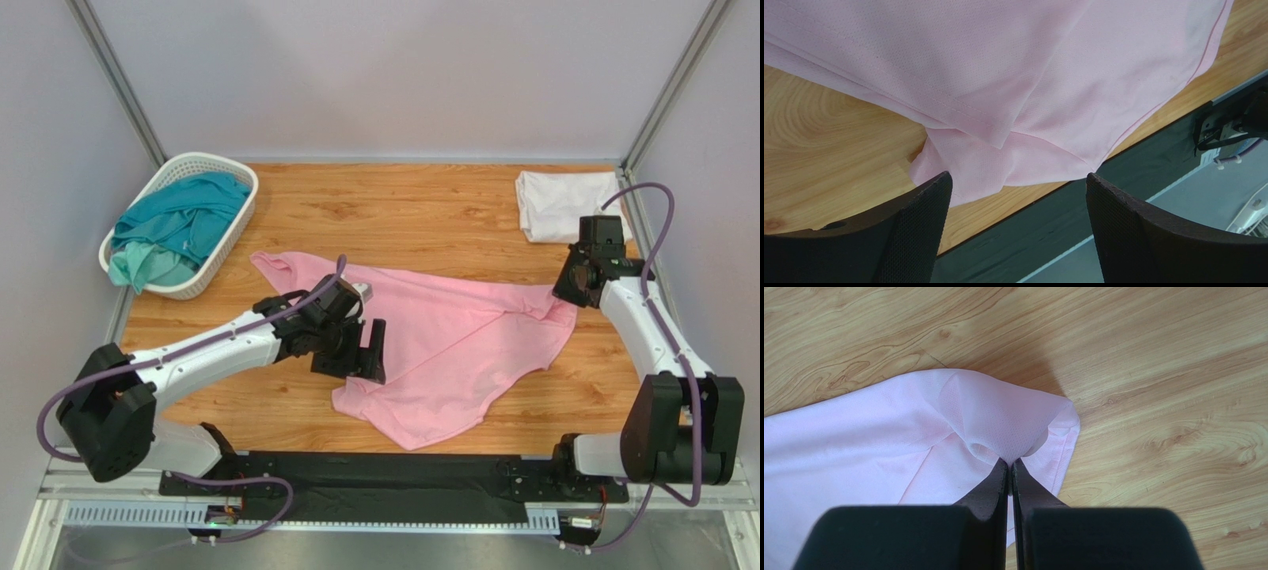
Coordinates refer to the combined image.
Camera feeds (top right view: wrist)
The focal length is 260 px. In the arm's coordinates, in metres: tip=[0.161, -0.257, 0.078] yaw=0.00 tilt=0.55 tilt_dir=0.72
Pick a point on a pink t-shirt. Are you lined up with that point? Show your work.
Pink t-shirt: at (1029, 77)
Spot straight below the gripper: (983, 129)
Error right in the image ~ 0.040 m
Error up in the image ~ 0.038 m
Image right, in the arm's axes = (cos(yaw), sin(yaw)) = (cos(0.00), sin(0.00)) = (1.000, 0.000)
Image up, in the arm's axes = (-sin(yaw), cos(yaw)) = (0.000, 1.000)
Move = error right * image right + error up * image up = 0.040 * (1.000, 0.000) + 0.038 * (0.000, 1.000) = (0.040, 0.038) m
Target = tip + move = (0.161, -0.257) + (0.040, 0.038) = (0.201, -0.219) m
Length of the move = sqrt(0.040**2 + 0.038**2) = 0.055 m
Lined up (within 0.02 m)? 0.055 >= 0.02, so no
